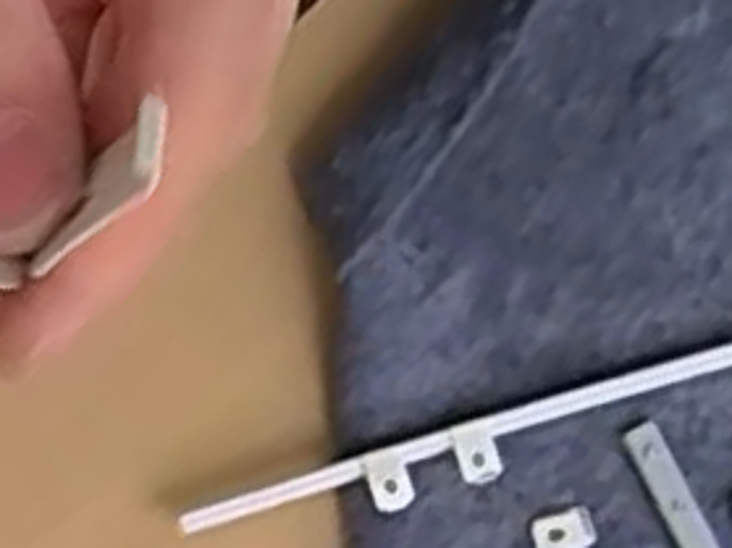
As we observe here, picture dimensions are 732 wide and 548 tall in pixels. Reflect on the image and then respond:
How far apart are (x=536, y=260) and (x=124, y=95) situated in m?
0.452

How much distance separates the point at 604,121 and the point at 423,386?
0.133 m

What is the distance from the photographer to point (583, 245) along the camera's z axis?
2.059ft

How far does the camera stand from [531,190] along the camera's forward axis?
2.064 feet

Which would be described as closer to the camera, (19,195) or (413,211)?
(19,195)

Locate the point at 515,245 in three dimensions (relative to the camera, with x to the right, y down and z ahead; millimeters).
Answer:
(58, -12, 626)

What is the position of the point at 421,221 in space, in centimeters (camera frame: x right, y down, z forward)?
(2.1, -2.1, 62.0)

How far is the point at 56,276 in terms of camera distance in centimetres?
17.6

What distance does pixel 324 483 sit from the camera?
23.29 inches

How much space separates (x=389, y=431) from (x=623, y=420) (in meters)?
0.090

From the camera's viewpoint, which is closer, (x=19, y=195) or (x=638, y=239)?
(x=19, y=195)

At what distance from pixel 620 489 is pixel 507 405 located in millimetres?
52

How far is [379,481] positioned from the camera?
59.1 cm

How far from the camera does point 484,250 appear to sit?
24.63 inches

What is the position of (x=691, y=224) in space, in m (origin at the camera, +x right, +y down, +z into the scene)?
(0.127, -0.020, 0.640)

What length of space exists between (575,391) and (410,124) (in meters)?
0.119

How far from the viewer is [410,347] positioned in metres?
0.602

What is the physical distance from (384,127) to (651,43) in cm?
12.9

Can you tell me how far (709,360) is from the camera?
62.3cm

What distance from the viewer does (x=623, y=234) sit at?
63.2 cm
